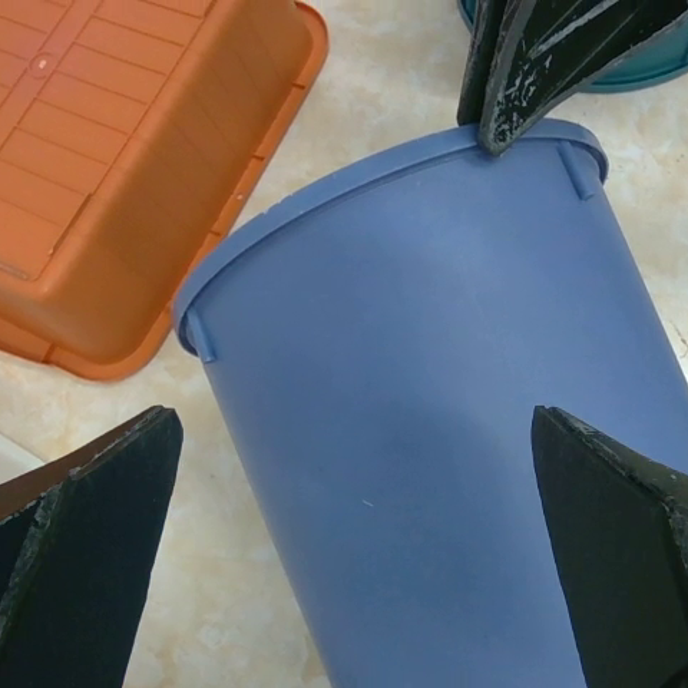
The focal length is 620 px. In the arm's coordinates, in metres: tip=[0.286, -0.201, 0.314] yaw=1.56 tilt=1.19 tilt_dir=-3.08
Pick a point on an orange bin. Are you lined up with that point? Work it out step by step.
Orange bin: at (58, 156)
Spot straight below the gripper: (392, 469)
Offset right in the image ≈ -0.239 m
Offset up in the image ≈ 0.228 m
Image right, in the arm's axes = (cos(yaw), sin(yaw)) = (cos(1.56), sin(1.56)) = (0.011, 1.000)
Image up, in the arm's axes = (-sin(yaw), cos(yaw)) = (-1.000, 0.011)
Move = offset right * image right + offset up * image up = -0.239 * (0.011, 1.000) + 0.228 * (-1.000, 0.011) = (-0.231, -0.236) m
Goal = tip + move = (0.286, -0.201) + (-0.231, -0.236) = (0.055, -0.437) m
Distance to move = sqrt((-0.231)^2 + (-0.236)^2) = 0.330 m
Lined up (within 0.02 m)? 0.330 >= 0.02, so no
